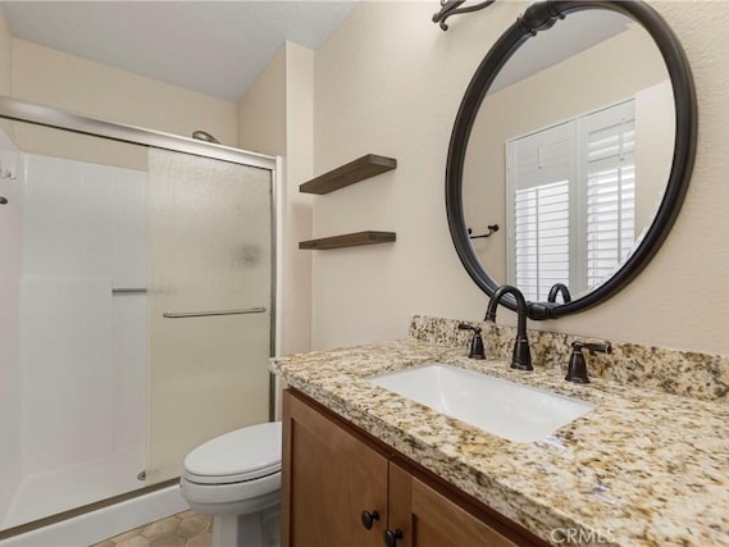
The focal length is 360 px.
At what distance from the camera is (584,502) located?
1.23 feet

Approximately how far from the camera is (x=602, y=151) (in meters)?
0.85

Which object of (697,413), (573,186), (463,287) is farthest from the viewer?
(463,287)

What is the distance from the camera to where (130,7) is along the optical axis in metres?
1.67

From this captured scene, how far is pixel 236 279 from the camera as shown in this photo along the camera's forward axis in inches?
74.4

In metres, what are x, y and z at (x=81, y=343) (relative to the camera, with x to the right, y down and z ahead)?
(-1.64, 0.41, 2.06)

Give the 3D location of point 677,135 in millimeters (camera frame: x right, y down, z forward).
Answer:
(631, -280, 722)

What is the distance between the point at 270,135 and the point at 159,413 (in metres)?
1.61

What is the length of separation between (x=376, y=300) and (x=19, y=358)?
75.4 inches

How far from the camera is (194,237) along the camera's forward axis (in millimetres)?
1780

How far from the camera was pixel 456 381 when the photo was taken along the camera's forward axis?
3.15ft

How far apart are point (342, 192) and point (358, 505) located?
53.0 inches

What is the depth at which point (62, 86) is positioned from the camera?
6.69 feet

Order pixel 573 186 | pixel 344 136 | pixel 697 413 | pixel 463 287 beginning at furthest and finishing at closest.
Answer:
pixel 344 136 → pixel 463 287 → pixel 573 186 → pixel 697 413

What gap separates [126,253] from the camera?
222 cm

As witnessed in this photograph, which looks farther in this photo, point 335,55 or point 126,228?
point 126,228

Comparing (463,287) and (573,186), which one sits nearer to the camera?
(573,186)

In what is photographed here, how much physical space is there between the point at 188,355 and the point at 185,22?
1.66m

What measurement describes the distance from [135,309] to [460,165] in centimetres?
214

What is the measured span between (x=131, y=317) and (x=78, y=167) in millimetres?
930

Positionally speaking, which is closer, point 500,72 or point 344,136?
point 500,72

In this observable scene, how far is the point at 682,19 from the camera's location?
732mm

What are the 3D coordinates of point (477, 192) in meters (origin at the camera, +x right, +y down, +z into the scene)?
(0.36, -0.26, 1.14)
